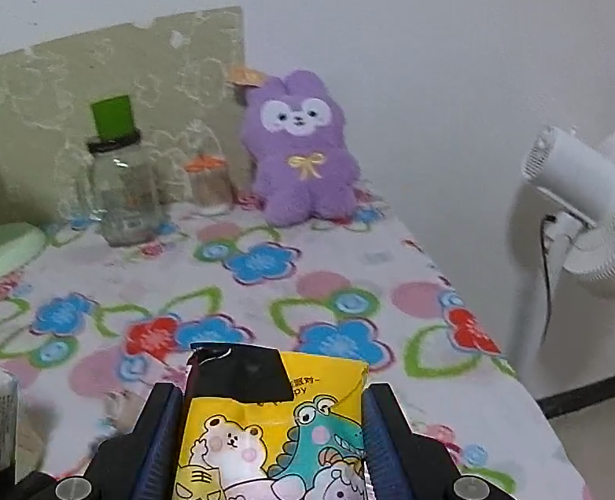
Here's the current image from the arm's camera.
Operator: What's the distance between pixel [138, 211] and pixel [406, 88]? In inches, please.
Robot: ~17.3 in
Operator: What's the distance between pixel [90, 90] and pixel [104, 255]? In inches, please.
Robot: ~10.2 in
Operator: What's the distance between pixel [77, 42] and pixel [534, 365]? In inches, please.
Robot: ~44.8 in
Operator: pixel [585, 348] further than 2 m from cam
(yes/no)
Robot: no
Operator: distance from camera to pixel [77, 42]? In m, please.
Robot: ~0.603 m
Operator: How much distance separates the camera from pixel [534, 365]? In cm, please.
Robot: ~104.5 cm
